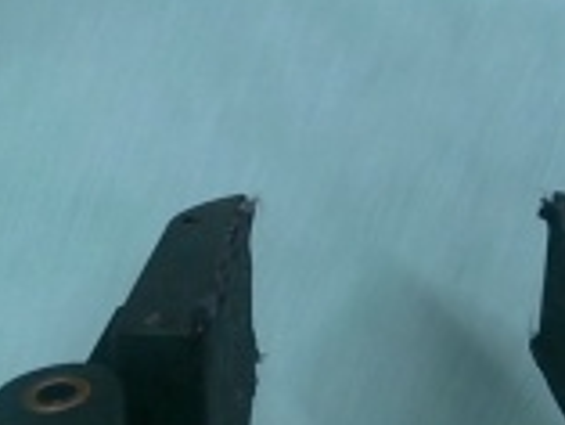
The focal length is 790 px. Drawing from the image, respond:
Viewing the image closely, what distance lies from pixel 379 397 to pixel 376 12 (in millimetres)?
84

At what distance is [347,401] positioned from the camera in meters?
0.13

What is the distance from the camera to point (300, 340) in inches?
5.21

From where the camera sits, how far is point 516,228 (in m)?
0.14

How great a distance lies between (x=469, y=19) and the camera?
0.16 metres

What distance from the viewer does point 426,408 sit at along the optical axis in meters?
0.12

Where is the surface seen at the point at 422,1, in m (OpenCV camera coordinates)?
(0.031, -0.046, 0.167)

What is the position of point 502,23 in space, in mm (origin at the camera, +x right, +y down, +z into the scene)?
(47, -40, 162)

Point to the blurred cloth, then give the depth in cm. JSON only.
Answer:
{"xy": [473, 52], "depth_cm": 15.9}

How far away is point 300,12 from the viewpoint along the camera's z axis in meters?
0.17

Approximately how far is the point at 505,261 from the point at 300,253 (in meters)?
0.04

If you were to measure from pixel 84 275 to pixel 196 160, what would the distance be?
1.19 inches

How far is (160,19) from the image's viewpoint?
0.566ft

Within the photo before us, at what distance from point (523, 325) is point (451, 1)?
7.5 centimetres

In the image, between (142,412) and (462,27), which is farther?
(462,27)

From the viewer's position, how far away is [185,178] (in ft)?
0.50
